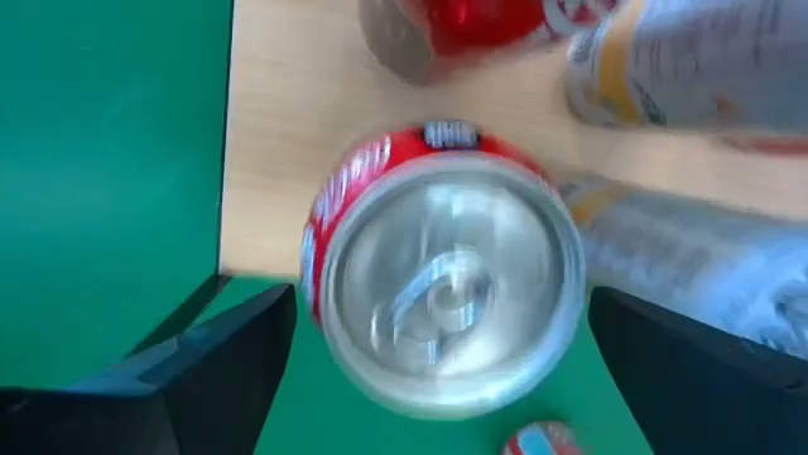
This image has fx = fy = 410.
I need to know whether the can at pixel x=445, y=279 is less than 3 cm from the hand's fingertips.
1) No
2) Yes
2)
